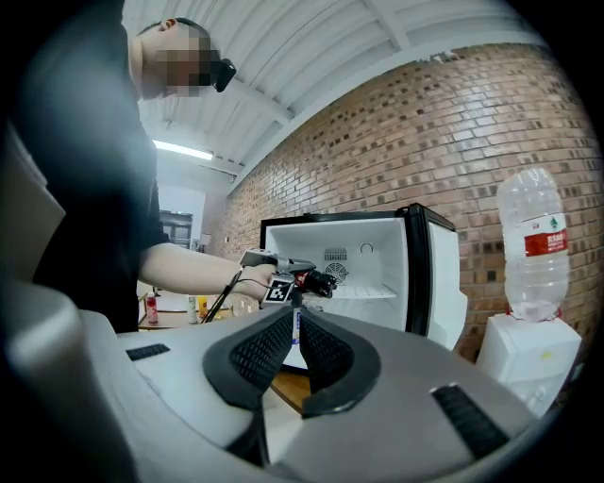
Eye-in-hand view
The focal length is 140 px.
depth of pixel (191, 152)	1487 mm
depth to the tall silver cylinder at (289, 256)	Not in view
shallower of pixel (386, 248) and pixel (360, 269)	Pixel (386, 248)
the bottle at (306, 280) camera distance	341 mm
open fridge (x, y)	(373, 258)
